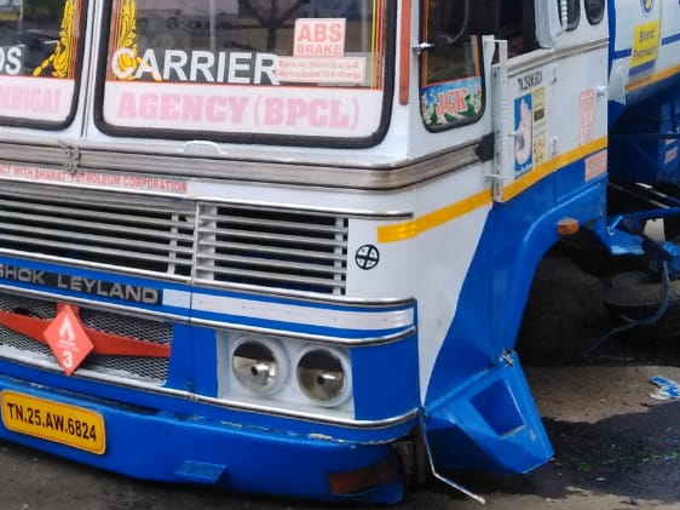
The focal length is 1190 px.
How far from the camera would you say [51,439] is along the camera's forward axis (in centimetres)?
455

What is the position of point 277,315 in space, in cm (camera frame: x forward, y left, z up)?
(388, 20, -19)

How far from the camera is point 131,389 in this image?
4284 mm

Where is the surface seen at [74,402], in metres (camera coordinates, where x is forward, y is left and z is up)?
(4.45, 0.99, -0.54)

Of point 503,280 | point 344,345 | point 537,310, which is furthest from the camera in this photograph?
point 537,310

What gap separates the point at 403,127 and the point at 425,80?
222mm

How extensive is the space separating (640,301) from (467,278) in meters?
2.48

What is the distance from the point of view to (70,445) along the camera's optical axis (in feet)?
14.7

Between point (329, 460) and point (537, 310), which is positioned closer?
point (329, 460)

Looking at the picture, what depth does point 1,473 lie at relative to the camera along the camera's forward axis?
477cm

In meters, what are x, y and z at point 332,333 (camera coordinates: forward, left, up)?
(3.84, 0.03, -0.25)

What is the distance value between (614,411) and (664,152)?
2497 millimetres

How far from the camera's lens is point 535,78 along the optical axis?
4.82m

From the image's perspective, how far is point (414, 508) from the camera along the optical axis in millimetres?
4607

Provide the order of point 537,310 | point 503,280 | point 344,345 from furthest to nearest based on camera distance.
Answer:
point 537,310 > point 503,280 > point 344,345

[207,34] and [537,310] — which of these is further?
[537,310]

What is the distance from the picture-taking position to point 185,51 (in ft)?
13.3

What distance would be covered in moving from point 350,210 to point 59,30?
1.36 metres

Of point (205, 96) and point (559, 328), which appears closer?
point (205, 96)

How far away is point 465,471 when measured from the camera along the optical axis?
16.4 ft

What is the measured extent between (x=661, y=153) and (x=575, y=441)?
9.68 ft

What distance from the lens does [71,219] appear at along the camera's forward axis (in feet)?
13.7

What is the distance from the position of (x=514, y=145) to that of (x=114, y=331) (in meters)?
1.67
